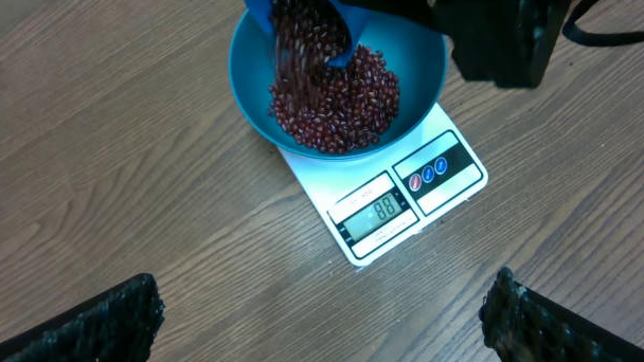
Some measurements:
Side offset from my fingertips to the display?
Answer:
5.0 centimetres right
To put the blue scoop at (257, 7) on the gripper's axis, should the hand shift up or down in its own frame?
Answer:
up
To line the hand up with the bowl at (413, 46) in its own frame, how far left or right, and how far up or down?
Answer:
7.4 centimetres right, 4.0 centimetres up
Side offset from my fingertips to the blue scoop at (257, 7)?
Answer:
5.0 centimetres left
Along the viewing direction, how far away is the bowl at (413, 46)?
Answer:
around 30.0 centimetres
